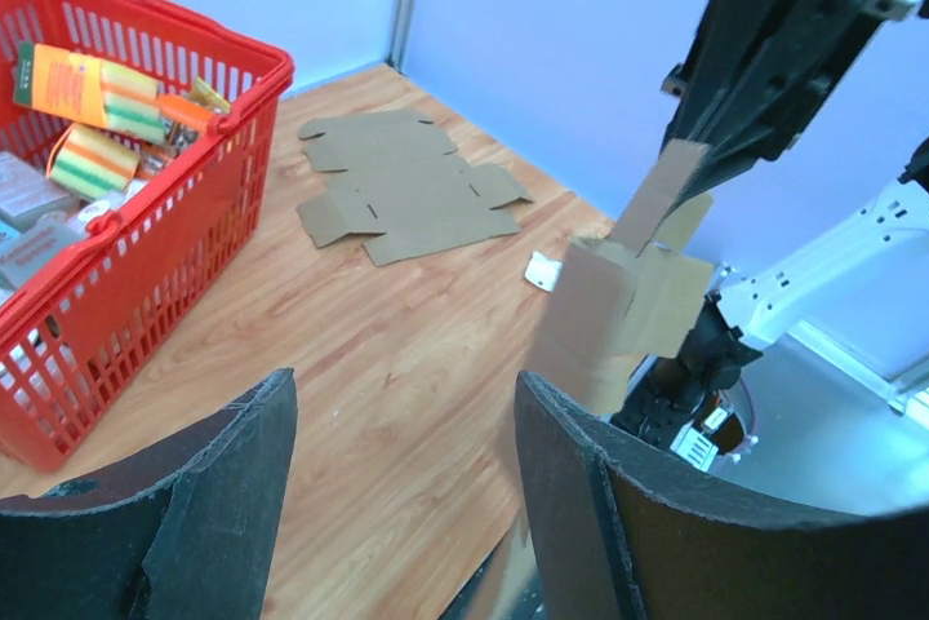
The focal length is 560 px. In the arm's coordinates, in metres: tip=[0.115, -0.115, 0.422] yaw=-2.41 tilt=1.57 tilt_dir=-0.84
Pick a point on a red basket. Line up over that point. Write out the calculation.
Red basket: at (22, 390)
Spot straight below the gripper: below the image
Gap right in the image ~ -0.236 m
Gap up in the image ~ 0.130 m
Image right, in the arm's axes = (cos(yaw), sin(yaw)) = (cos(-2.41), sin(-2.41)) = (-0.744, -0.668)
Image up, in the arm's axes = (-sin(yaw), cos(yaw)) = (0.668, -0.744)
Move = gap right * image right + gap up * image up = -0.236 * (-0.744, -0.668) + 0.130 * (0.668, -0.744) = (0.262, 0.061) m
Goal = tip + move = (0.115, -0.115) + (0.262, 0.061) = (0.377, -0.054) m
Length of the move = sqrt(0.262**2 + 0.061**2) = 0.269 m
Lined up before moving (within 0.02 m)? 0.269 >= 0.02, so no
